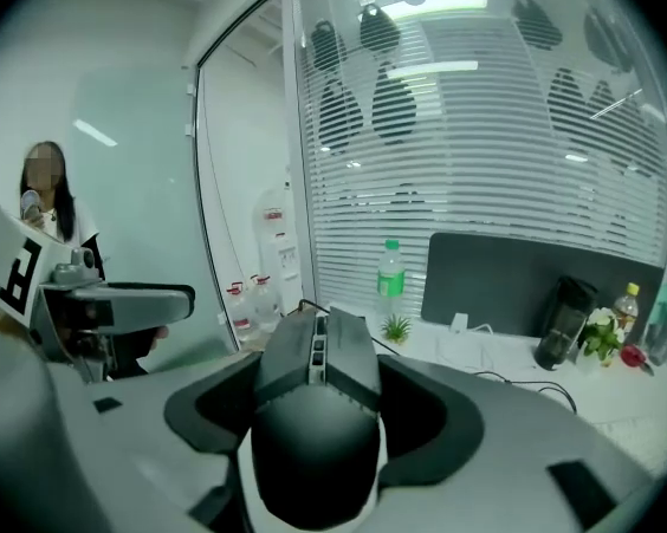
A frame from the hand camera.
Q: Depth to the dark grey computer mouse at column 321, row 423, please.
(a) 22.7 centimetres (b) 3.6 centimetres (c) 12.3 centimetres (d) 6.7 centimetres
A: (d) 6.7 centimetres
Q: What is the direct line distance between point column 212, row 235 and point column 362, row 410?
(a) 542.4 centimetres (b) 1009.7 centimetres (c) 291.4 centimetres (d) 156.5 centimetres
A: (d) 156.5 centimetres
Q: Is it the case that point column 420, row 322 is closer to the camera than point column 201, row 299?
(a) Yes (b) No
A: (a) Yes
